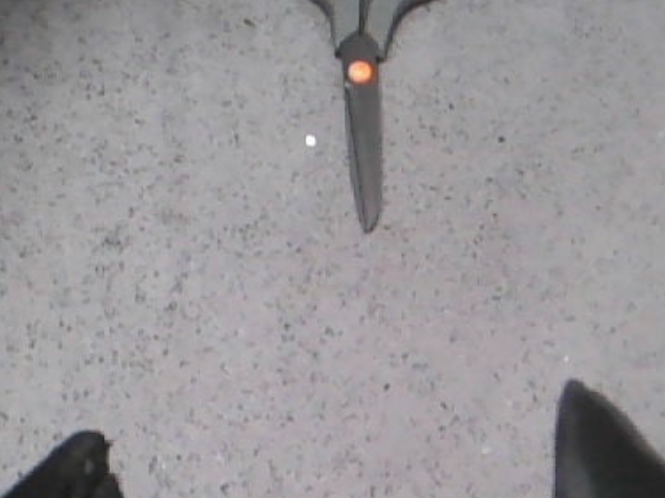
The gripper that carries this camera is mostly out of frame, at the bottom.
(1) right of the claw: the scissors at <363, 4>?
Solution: yes
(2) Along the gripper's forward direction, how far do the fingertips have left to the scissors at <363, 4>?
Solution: about 32.7 centimeters
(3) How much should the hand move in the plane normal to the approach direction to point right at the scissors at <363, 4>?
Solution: right: 1.2 centimeters; up: 3.5 centimeters
